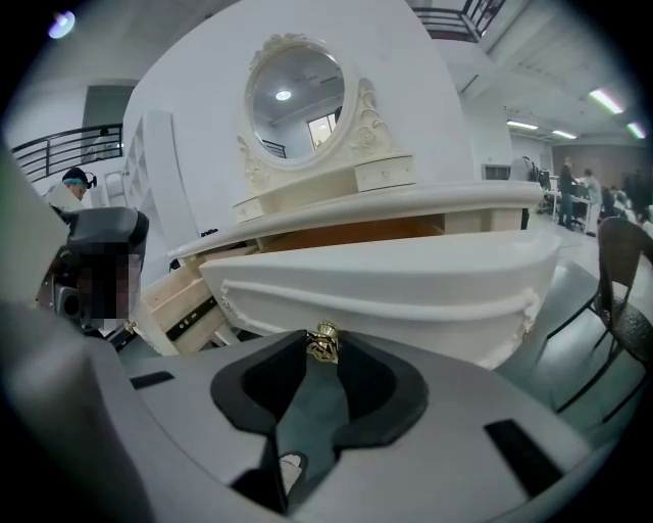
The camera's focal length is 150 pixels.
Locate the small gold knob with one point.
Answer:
(322, 343)
